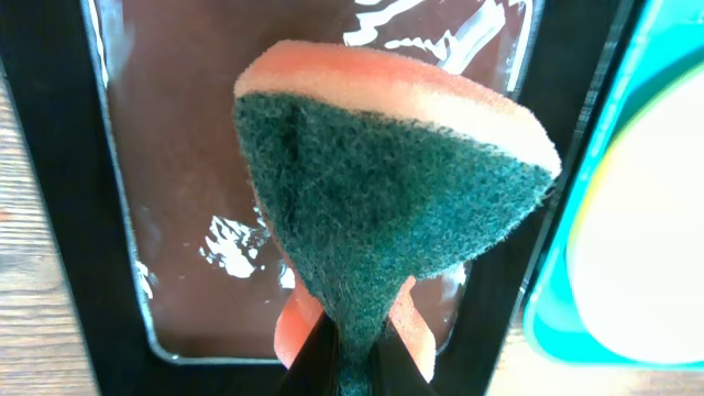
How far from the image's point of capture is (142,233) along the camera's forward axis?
170mm

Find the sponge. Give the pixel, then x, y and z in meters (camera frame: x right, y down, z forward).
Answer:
(385, 209), at (0.006, 0.002, 0.065)

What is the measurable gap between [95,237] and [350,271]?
0.13 meters

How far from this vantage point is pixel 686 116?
0.17 meters

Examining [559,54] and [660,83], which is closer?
[559,54]

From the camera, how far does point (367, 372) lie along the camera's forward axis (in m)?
0.07

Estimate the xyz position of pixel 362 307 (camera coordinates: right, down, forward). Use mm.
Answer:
(2, 22, 72)

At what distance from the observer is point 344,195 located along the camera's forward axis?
0.07m

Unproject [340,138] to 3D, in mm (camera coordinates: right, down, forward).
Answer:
(-2, -11, 62)

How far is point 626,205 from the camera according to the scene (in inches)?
7.14

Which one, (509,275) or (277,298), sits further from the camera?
(277,298)

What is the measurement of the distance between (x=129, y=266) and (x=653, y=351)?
1.029 ft

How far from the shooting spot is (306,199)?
0.07m

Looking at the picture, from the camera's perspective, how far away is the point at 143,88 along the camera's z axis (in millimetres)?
144

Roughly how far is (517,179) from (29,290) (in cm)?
23.6

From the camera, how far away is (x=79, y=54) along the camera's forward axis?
131 mm

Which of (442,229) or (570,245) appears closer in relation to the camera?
(442,229)

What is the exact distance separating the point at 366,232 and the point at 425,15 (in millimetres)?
112
